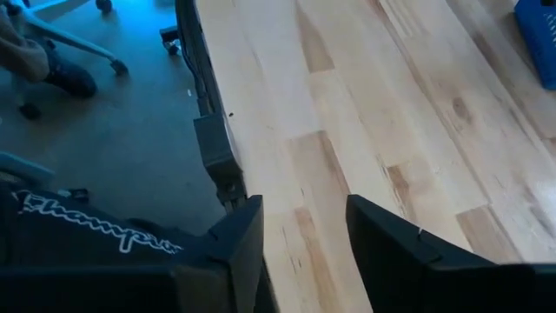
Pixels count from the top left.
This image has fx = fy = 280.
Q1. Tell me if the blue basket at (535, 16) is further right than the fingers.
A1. Yes.

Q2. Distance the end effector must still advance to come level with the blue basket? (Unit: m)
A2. 0.271

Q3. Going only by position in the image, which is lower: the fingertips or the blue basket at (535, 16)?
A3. The fingertips.

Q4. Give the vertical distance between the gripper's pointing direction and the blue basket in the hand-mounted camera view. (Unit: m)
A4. 0.093 up

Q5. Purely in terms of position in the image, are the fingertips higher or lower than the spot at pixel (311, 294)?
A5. Higher.

